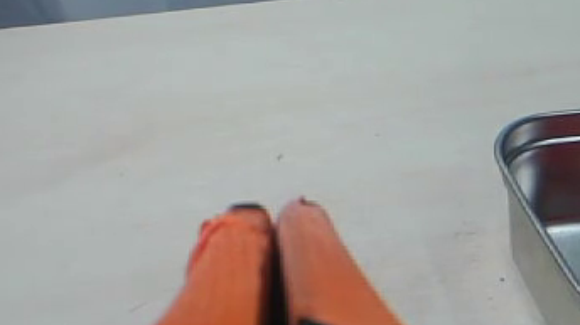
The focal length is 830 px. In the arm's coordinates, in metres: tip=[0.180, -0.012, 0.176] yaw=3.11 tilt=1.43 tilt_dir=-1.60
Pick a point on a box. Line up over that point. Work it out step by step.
Box: at (570, 312)
Spot straight below the gripper: below the picture
Offset right in the picture: about 0.114 m
Offset up in the picture: about 0.146 m
Picture right, in the arm's axes = (cos(yaw), sin(yaw)) = (cos(3.11), sin(3.11)) = (-1.000, 0.032)
Picture up, in the arm's axes = (-sin(yaw), cos(yaw)) = (-0.032, -1.000)
Move = offset right * picture right + offset up * picture up = 0.114 * (-1.000, 0.032) + 0.146 * (-0.032, -1.000) = (-0.119, -0.142) m
Goal = tip + move = (0.180, -0.012) + (-0.119, -0.142) = (0.061, -0.154) m
Distance to move = sqrt((-0.119)^2 + (-0.142)^2) = 0.185 m
Already lined up (within 0.02 m)? 0.185 >= 0.02, so no
